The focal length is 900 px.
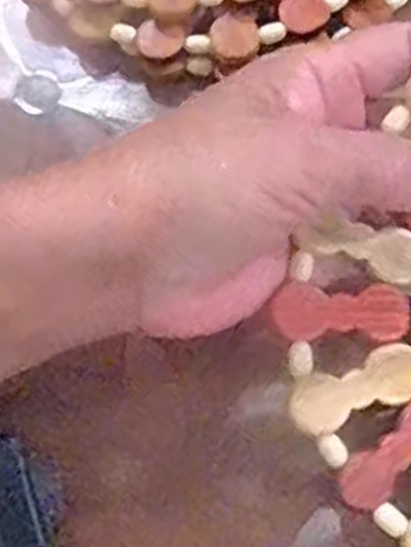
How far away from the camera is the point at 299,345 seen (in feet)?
0.87

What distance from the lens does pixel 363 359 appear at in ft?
0.88

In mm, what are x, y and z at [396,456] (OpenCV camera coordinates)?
(55, 52, 267)

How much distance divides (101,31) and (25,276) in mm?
121

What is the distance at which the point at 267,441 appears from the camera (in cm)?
28.4

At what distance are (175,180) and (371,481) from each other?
105 millimetres

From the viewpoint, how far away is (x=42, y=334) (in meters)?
0.25

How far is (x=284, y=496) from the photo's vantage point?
279 millimetres

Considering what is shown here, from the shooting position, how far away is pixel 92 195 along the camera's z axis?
23.4cm

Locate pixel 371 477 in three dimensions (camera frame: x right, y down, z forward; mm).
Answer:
(47, 58, 265)

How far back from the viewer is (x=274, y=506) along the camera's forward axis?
27.8 cm

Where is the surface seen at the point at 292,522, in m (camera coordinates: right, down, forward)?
(0.026, 0.074, 0.277)

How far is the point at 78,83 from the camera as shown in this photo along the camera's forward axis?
1.069 feet

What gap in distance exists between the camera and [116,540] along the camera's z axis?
27.4 cm
